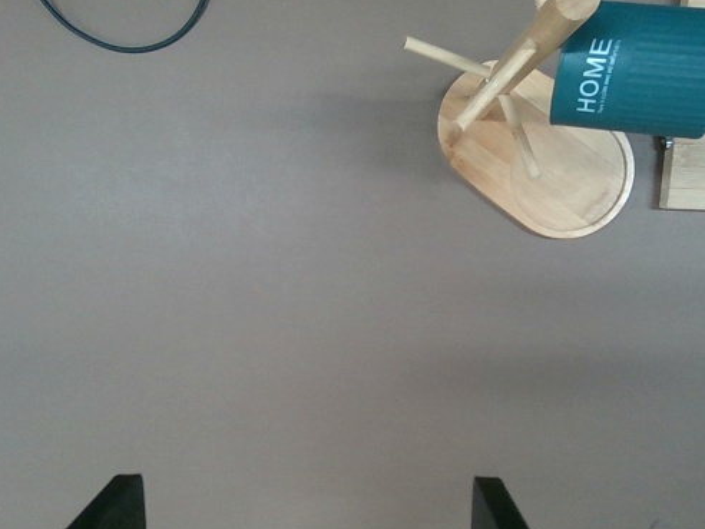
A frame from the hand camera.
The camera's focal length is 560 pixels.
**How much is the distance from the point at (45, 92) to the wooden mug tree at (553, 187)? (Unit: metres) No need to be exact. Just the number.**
0.56

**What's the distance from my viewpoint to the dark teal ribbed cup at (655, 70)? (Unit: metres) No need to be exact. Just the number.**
0.35

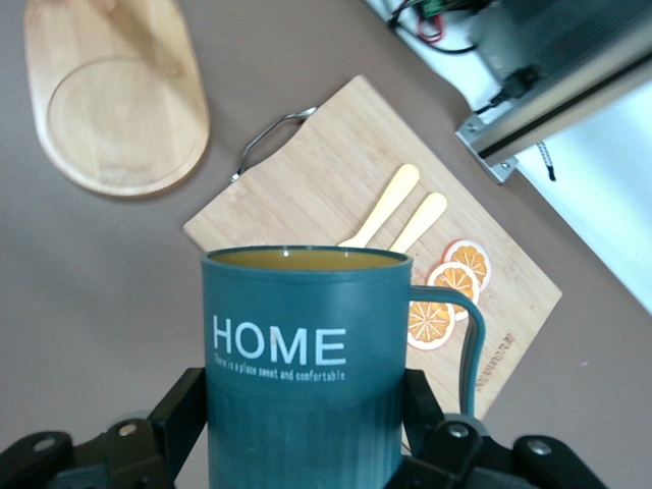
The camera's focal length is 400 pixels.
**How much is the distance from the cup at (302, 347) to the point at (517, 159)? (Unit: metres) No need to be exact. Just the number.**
0.43

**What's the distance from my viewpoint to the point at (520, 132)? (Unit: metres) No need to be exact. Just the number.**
0.38

